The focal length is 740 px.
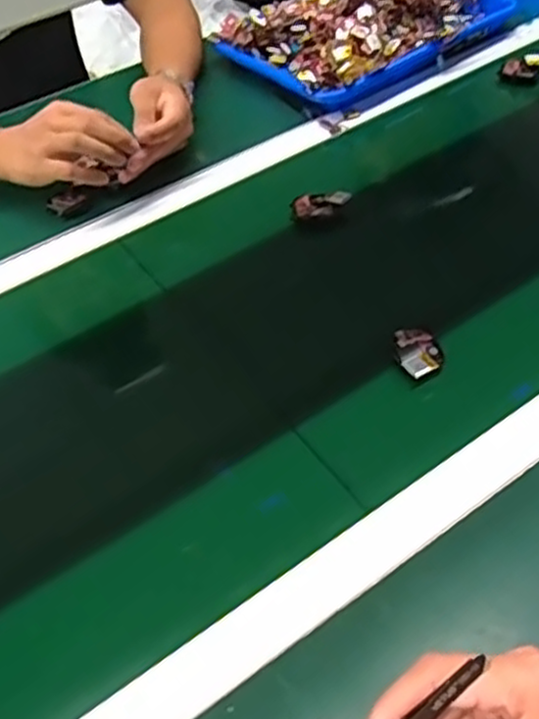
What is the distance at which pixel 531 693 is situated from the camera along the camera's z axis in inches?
11.91

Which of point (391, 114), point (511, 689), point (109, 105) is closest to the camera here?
point (511, 689)

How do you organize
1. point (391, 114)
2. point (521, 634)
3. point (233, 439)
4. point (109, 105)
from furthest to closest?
point (233, 439), point (109, 105), point (391, 114), point (521, 634)

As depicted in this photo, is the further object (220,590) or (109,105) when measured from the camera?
(109,105)

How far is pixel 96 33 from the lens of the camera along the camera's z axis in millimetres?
1992

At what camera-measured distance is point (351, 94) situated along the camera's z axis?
2.757ft

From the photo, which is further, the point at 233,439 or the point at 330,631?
the point at 233,439

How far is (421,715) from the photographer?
31.1 cm

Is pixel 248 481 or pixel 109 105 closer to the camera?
pixel 248 481

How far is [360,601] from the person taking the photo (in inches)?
17.97

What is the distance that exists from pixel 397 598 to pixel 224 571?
121 mm

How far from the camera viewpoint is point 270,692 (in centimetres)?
42.9

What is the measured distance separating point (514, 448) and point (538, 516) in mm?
55

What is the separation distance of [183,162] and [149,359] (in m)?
0.46

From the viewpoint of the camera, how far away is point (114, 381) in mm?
1211

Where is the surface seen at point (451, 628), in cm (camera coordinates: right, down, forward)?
(11.1, 16.4, 44.3)

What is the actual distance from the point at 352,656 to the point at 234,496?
0.14m

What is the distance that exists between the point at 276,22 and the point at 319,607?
0.77 metres

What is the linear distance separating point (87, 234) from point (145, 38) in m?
0.35

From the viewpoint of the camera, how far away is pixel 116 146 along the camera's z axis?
2.366 feet

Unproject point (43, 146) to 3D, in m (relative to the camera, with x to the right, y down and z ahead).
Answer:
(-0.212, -0.200, 0.724)

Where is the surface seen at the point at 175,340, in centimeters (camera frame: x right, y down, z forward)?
(-19.0, -3.7, 153.8)

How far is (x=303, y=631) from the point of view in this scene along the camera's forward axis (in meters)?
0.45
